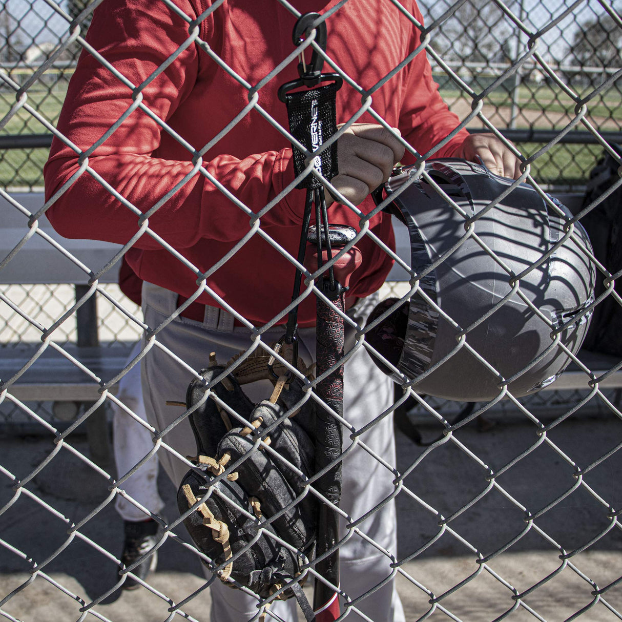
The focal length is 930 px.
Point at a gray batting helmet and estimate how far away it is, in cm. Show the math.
Position in the image: (482, 285)
Edges: (471, 162), (492, 397)
Apparent span = sqrt((492 - 471)**2 + (397 - 162)**2) = 236 px
True span ~ 26.0 cm
Distance from the camera = focal length * true span / apparent span = 930 * 26.0 / 236 = 102.5 cm
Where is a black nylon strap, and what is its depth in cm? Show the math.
Position in the image: (313, 130)
Edges: (312, 89), (314, 187)
Apparent span = sqrt((314 - 312)**2 + (187 - 89)**2) = 98 px
True span ~ 9.5 cm
Distance from the camera = focal length * true span / apparent span = 930 * 9.5 / 98 = 90.2 cm
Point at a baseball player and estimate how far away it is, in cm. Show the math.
Position in the image: (132, 453)
Edges: (125, 262), (137, 585)
Apparent span = sqrt((137 - 125)**2 + (585 - 262)**2) = 323 px
True span ~ 57.0 cm
Distance from the camera = focal length * true span / apparent span = 930 * 57.0 / 323 = 164.1 cm
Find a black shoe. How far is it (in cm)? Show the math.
Position in the image: (139, 548)
Edges: (133, 589), (144, 520)
Apparent span = sqrt((144 - 133)**2 + (589 - 520)**2) = 70 px
True span ~ 12.1 cm
Distance from the camera = focal length * true span / apparent span = 930 * 12.1 / 70 = 160.8 cm
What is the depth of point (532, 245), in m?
1.02
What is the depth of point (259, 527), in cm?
98.0
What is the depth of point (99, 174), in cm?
96.4
